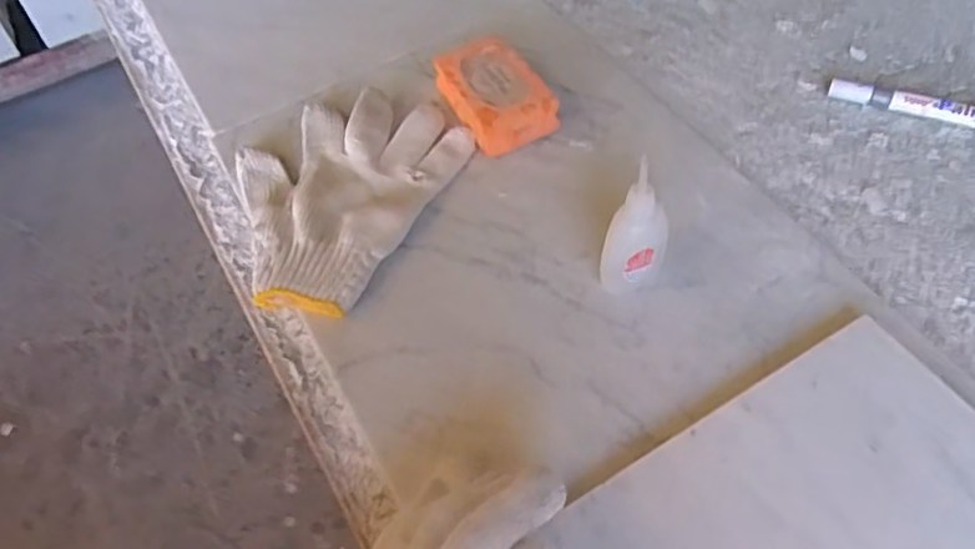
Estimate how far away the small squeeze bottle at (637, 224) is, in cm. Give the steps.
Edges: (645, 155), (609, 292)
Actual size ≈ 8.1 cm
Apparent size = √((645 - 609)² + (292 - 155)²) = 142 px
Focal length ≈ 750 px
Depth = focal length × actual size / apparent size = 750 × 8.1 / 142 = 42.8 cm
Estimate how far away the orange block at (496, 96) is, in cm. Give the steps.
Edges: (460, 46), (531, 142)
Actual size ≈ 9.0 cm
Apparent size = √((531 - 460)² + (142 - 46)²) = 119 px
Depth = focal length × actual size / apparent size = 750 × 9.0 / 119 = 56.7 cm
